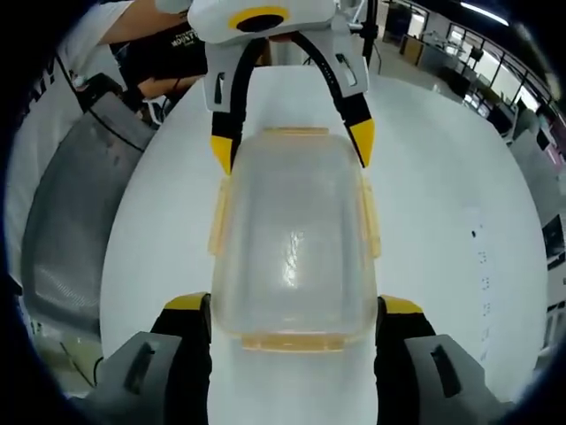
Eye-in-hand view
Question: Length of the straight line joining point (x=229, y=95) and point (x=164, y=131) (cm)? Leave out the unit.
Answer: 30.2

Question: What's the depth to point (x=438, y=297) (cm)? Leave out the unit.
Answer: 15.7

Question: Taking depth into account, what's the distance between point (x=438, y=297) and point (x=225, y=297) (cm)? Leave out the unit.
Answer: 23.3

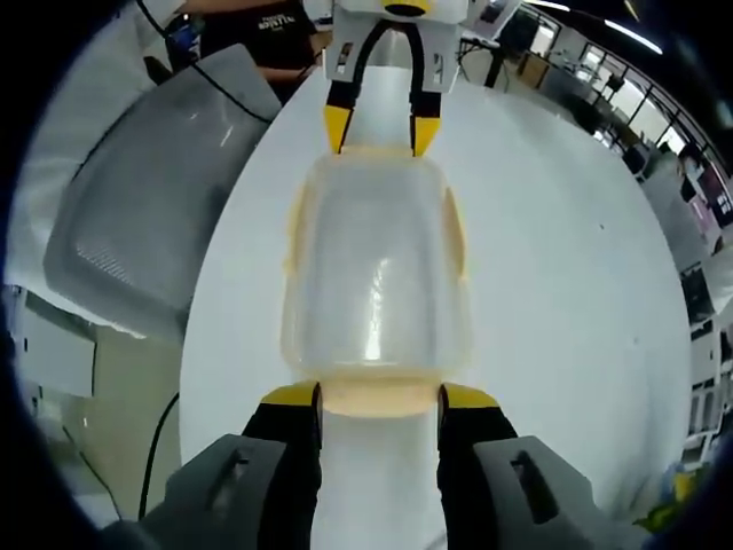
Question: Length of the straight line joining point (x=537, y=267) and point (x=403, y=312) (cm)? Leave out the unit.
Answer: 18.0

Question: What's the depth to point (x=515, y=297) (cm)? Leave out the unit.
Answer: 22.1

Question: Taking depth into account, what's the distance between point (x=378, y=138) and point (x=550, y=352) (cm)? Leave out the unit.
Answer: 34.8

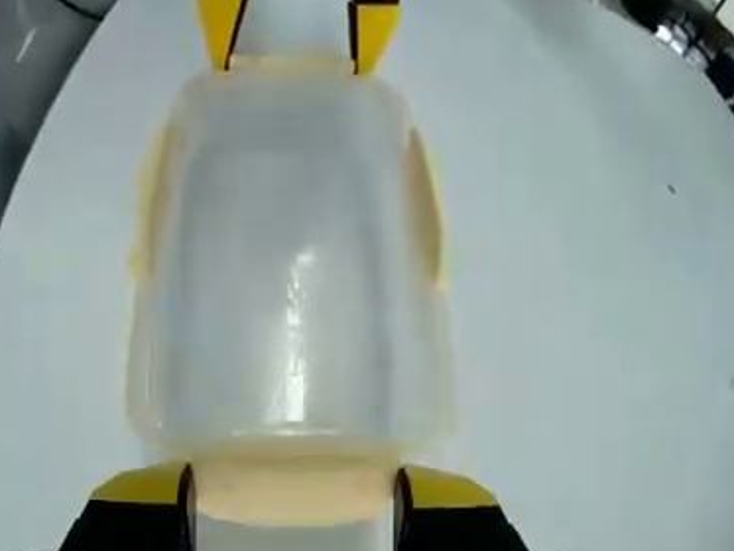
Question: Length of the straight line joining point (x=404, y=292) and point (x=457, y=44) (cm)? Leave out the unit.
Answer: 29.4

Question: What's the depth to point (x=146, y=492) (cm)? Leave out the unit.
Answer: 7.9

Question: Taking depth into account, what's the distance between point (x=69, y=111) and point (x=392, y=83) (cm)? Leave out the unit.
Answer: 25.2

